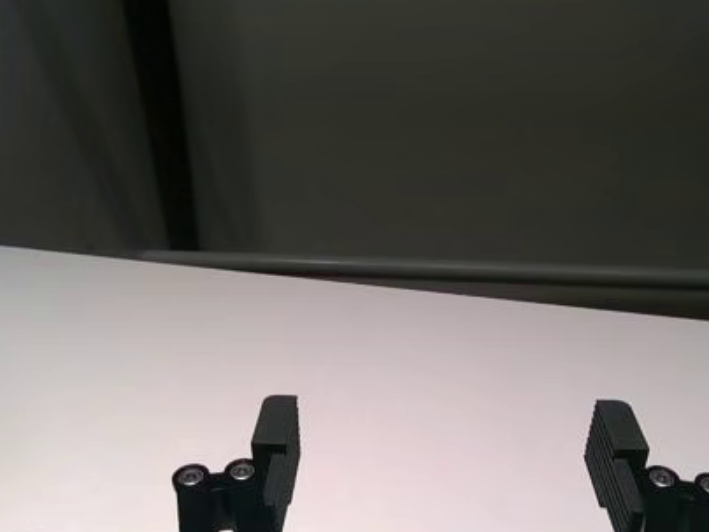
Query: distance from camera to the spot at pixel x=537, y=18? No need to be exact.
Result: Roughly 818 mm from the viewpoint.
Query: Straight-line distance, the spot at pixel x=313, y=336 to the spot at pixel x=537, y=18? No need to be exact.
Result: I'd say 567 mm.
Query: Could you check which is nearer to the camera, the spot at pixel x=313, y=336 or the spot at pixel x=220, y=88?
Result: Going with the spot at pixel x=313, y=336.
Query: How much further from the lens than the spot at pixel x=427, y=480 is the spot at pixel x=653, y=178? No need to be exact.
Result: by 565 mm
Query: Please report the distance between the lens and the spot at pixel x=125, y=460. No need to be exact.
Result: Maybe 325 mm.
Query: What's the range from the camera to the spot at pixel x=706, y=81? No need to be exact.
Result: About 811 mm from the camera.
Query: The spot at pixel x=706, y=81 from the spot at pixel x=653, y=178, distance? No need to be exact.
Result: Roughly 126 mm.
